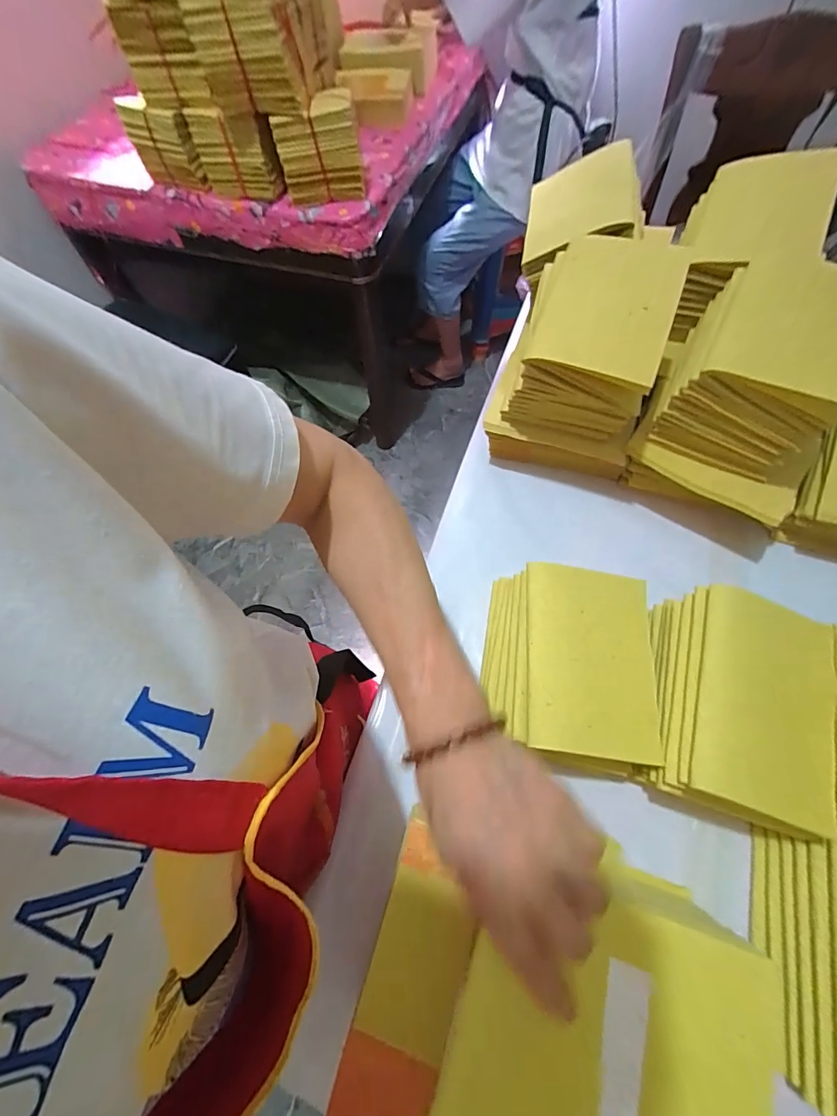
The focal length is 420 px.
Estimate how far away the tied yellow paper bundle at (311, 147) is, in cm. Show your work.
Edges: (323, 90), (350, 201)
Actual size: about 23.8 cm
Apparent size = sqrt((350 - 323)^2 + (201 - 90)^2) = 114 px
Distance from the camera = focal length * actual size / apparent size = 420 * 23.8 / 114 = 87.7 cm
